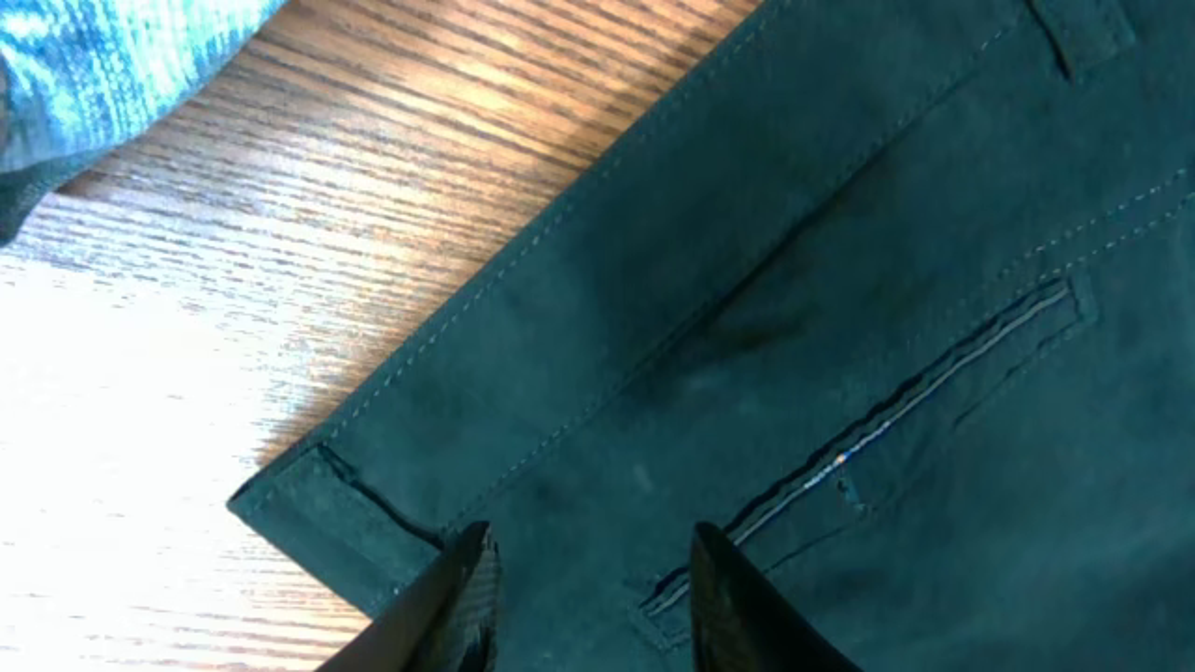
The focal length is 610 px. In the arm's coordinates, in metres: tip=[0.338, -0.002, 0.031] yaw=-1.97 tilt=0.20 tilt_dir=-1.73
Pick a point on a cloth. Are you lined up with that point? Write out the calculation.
Cloth: at (824, 336)
Spot straight below the gripper: (556, 412)
Offset right in the picture: about 0.064 m
Offset up in the picture: about 0.013 m
Picture right, in the arm's axes = (cos(yaw), sin(yaw)) = (cos(-1.97), sin(-1.97)) = (-0.389, -0.921)
Picture up, in the arm's axes = (-sin(yaw), cos(yaw)) = (0.921, -0.389)
Move = offset right * picture right + offset up * picture up = 0.064 * (-0.389, -0.921) + 0.013 * (0.921, -0.389) = (-0.013, -0.064) m
Target = tip + move = (0.338, -0.002) + (-0.013, -0.064) = (0.325, -0.066) m
Distance to move = sqrt((-0.013)^2 + (-0.064)^2) = 0.065 m
Lined up (within 0.02 m)? 0.065 >= 0.02, so no
